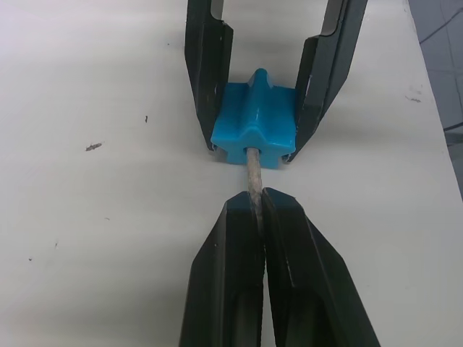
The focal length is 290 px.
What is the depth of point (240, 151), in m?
0.11
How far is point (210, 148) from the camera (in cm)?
11.7
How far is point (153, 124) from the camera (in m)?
0.12
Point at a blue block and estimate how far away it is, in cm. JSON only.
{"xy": [255, 116], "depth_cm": 10.1}
